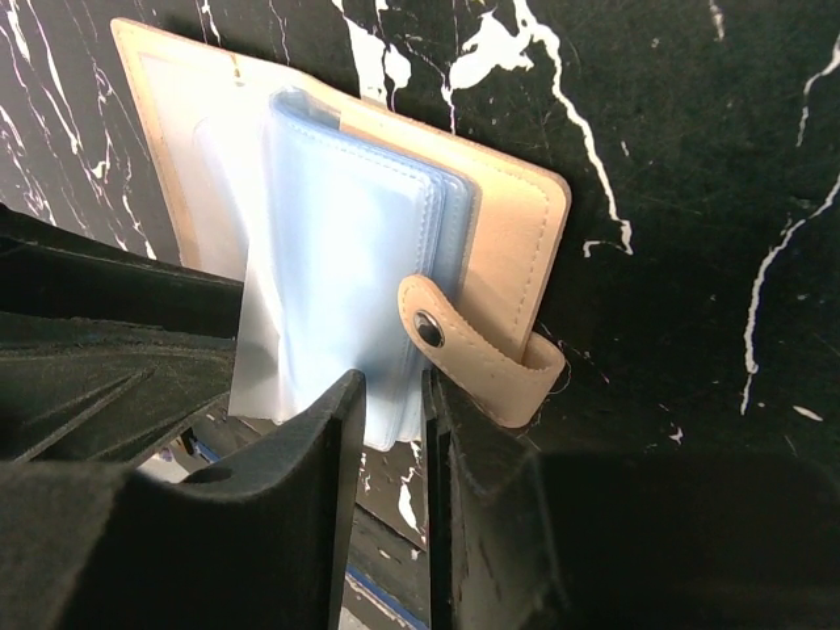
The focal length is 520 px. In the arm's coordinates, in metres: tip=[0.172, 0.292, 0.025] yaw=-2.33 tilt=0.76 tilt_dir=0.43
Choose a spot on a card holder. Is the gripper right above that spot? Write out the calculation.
Card holder: at (365, 217)
Spot straight below the gripper: (392, 378)
Gap right in the image ≈ -0.006 m
Gap up in the image ≈ 0.048 m
Image right, in the arm's axes = (cos(yaw), sin(yaw)) = (cos(-2.33), sin(-2.33)) = (-0.688, -0.725)
Image up, in the arm's axes = (-sin(yaw), cos(yaw)) = (0.725, -0.688)
Move = gap right · image right + gap up · image up = -0.006 · (-0.688, -0.725) + 0.048 · (0.725, -0.688) = (0.039, -0.029) m
New position = tip + move = (0.172, 0.292) + (0.039, -0.029) = (0.211, 0.263) m
Length of the move = √(0.039² + (-0.029)²) = 0.049 m
Lined up (within 0.02 m)? 0.049 ≥ 0.02, so no
